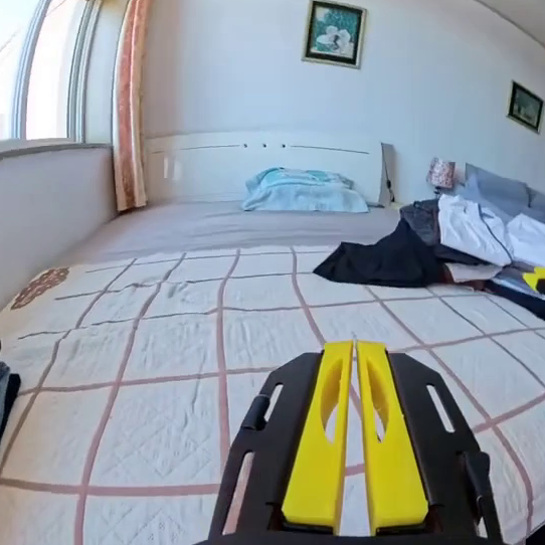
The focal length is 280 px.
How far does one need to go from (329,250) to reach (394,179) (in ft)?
5.866

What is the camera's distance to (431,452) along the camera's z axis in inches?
2.23

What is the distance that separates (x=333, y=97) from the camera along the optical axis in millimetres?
2160

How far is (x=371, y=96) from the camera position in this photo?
2.153 m

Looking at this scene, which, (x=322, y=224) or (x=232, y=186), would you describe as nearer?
(x=322, y=224)

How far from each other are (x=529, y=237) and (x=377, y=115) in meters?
1.976

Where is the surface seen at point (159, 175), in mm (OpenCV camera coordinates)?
(-926, -805, 2230)

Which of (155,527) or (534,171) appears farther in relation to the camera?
(534,171)

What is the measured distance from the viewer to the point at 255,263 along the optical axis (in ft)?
3.047

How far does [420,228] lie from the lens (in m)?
0.852

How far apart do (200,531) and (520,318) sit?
88.9cm

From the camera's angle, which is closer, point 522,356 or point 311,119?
point 522,356

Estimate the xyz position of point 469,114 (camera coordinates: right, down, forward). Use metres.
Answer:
(1.747, -1.706, 2.174)

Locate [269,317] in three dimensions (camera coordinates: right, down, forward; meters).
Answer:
(-0.006, 0.096, 0.617)

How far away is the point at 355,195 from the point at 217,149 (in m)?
1.134

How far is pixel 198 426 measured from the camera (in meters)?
0.347

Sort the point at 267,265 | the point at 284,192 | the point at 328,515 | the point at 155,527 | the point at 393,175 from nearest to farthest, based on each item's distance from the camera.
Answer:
the point at 328,515 → the point at 155,527 → the point at 267,265 → the point at 284,192 → the point at 393,175

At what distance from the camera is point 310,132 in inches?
88.40

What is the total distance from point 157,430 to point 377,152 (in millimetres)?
2557

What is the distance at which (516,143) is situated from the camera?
7.394 feet

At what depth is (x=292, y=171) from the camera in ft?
7.102

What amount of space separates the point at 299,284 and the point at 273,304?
0.136 meters

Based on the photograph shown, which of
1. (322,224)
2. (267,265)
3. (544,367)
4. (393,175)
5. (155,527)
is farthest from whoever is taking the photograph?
(393,175)
